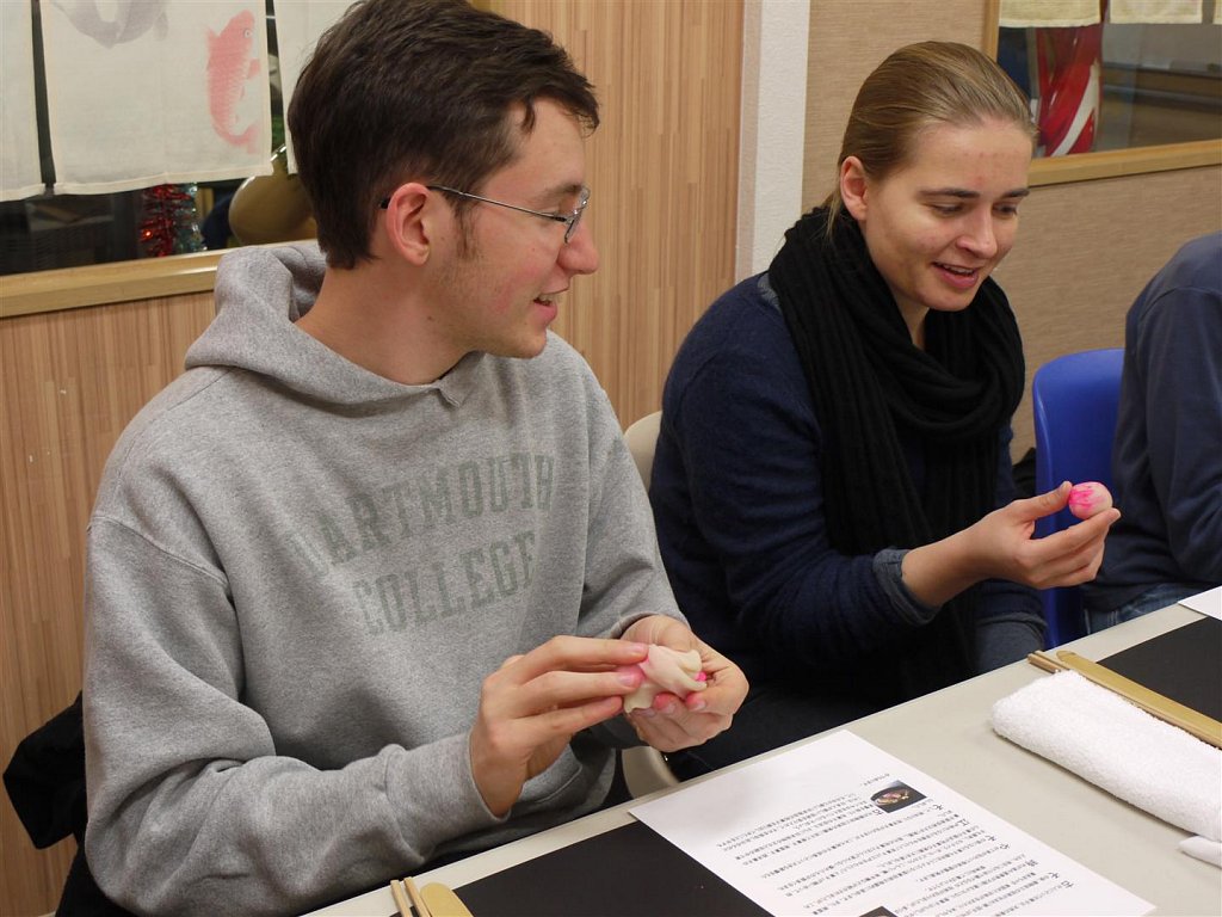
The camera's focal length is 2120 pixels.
A straight line from the navy blue sweater near column 778, row 514 to the woman with ponytail near column 865, row 426 would be 13cm long.
The image puts the chair backrest near column 1073, row 453 at a depth of 241cm.
From where the picture was taken, the eyeglasses are about 181cm away.
